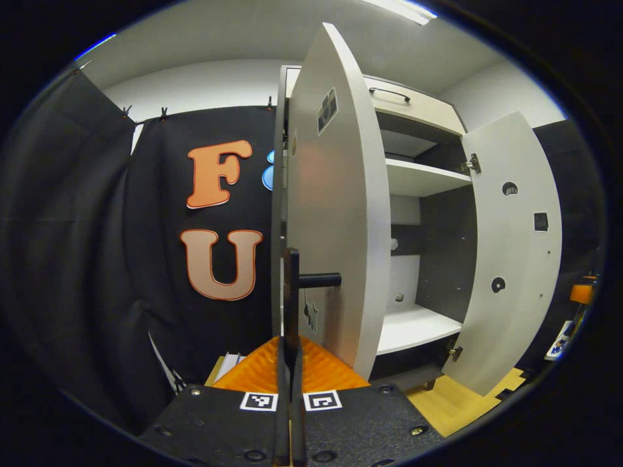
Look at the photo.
Between pixel [202, 113] and the white shoe cabinet at [422, 179], what's the distance in mm? Just the number.
Answer: 1000
In this picture, how far from the camera is the white shoe cabinet at [422, 179] in mm? Just the number.
Answer: 456
i need the depth for pixel [237, 220]
Use mm. Just the number.
Answer: 752
Which is the more faraway one, pixel [136, 316] or pixel [202, 113]?
Answer: pixel [202, 113]
If you measured straight from pixel [237, 281] to pixel [136, 316] with a ruler, what would you get in mm? Just the number.
Answer: 510
Is distance camera to pixel [217, 181] smaller than 2000 millimetres?
Answer: yes
Is pixel [191, 251] less than 2000 millimetres away from where the picture was taken?
Answer: yes
